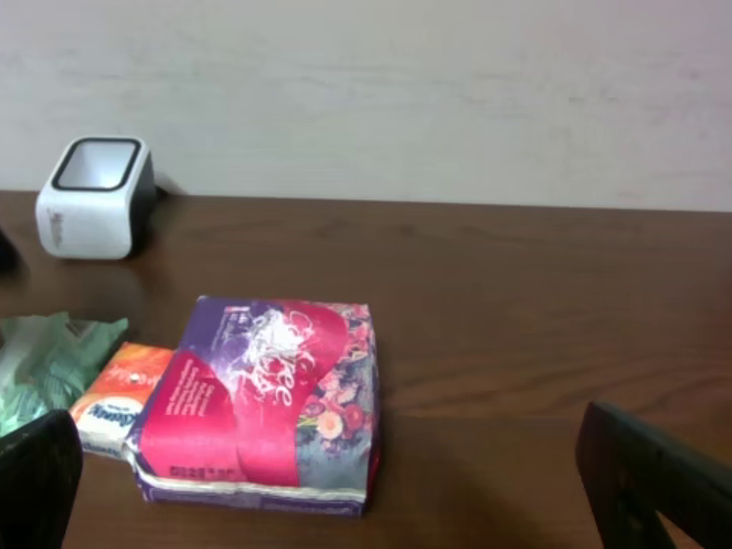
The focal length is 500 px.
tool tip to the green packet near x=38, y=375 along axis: 0.162 m
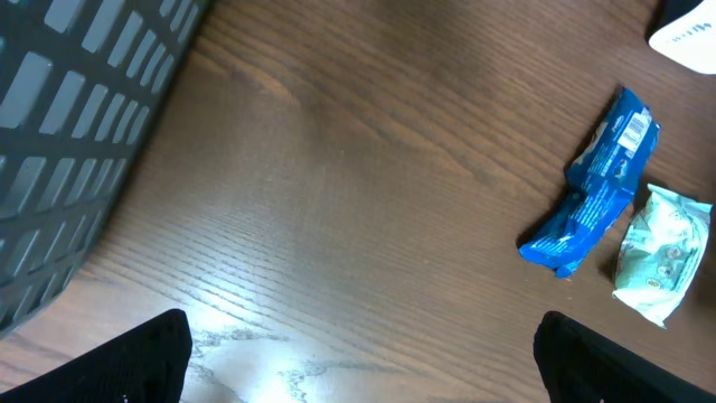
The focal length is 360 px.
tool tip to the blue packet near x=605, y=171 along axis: 0.210 m
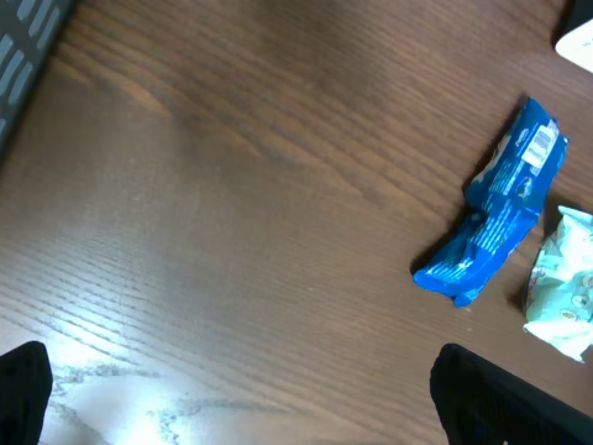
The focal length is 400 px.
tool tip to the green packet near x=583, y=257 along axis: 0.206 m
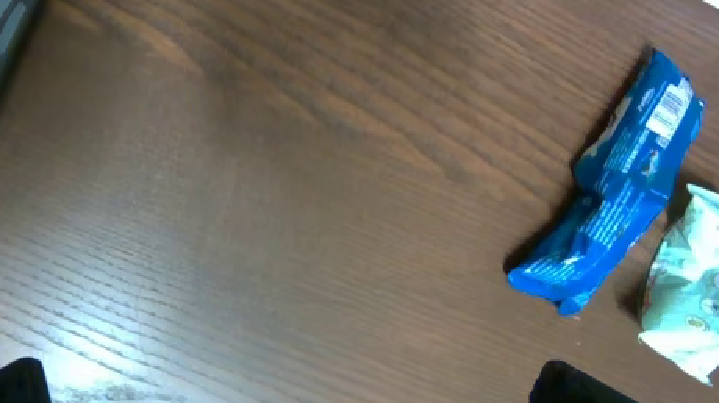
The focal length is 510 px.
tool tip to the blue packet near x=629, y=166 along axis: 0.210 m
